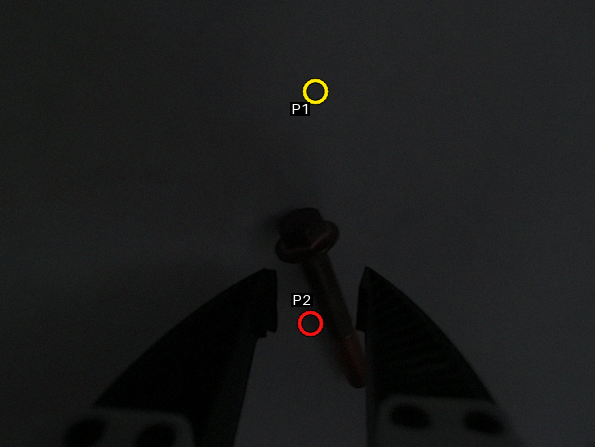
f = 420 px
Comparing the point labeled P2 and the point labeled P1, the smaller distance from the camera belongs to the point labeled P1.
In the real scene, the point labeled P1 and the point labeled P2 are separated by 8.2 cm, point to point.
